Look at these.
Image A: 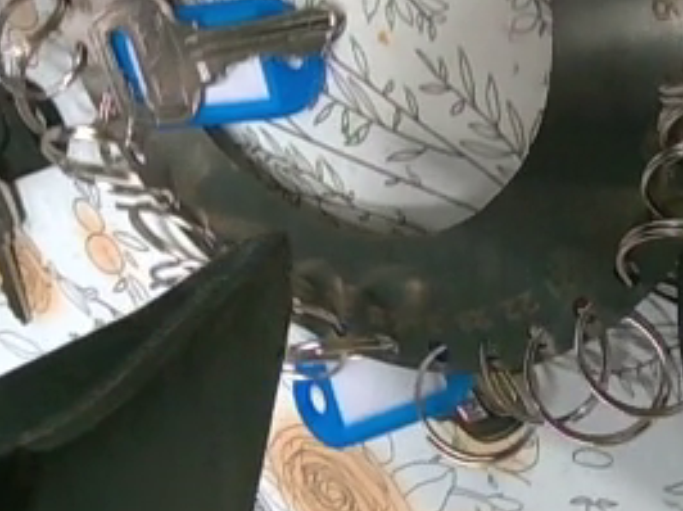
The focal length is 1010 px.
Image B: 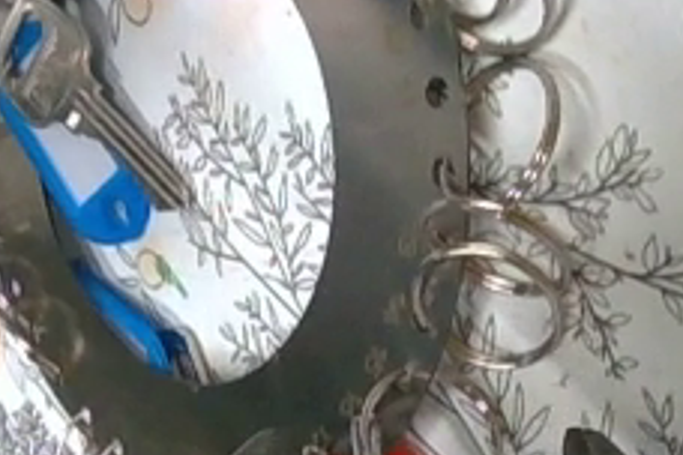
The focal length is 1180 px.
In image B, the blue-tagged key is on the left.
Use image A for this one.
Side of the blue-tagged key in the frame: left.
